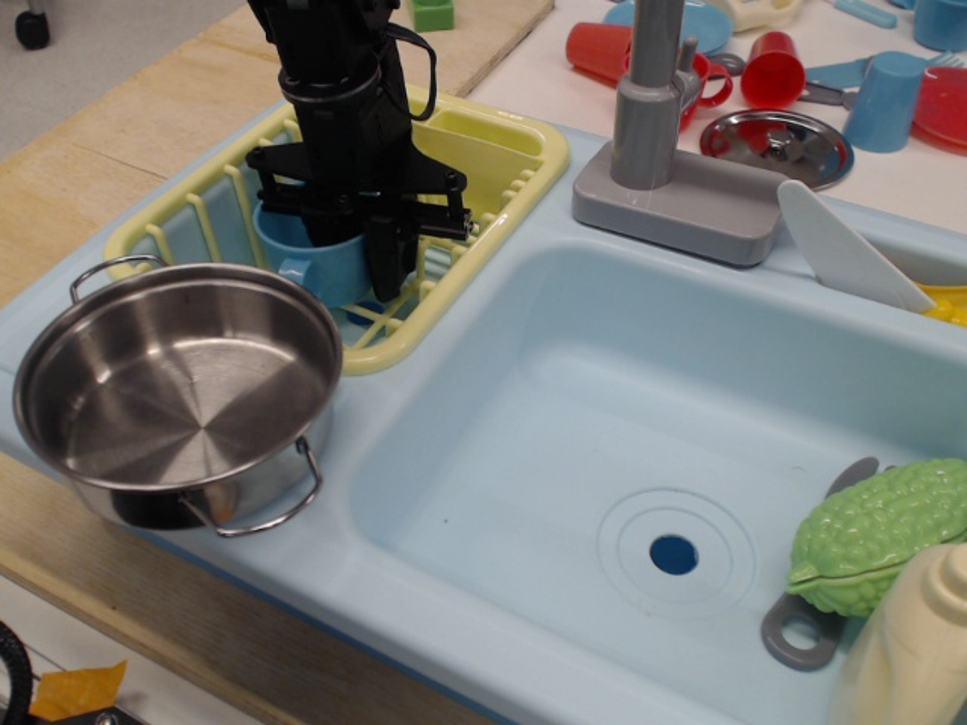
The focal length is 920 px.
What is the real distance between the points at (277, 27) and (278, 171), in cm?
7.4
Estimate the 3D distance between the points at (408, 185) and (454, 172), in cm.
2.0
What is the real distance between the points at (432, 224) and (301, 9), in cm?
10.4
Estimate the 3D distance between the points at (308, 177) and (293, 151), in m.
0.021
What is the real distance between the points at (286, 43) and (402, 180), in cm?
7.2
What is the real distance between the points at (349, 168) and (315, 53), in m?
0.051
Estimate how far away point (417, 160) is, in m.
0.390
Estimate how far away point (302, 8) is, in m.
0.326
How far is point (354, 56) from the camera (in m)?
0.342
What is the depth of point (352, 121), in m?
0.358
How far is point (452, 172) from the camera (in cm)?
38.3
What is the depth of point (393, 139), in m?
0.392
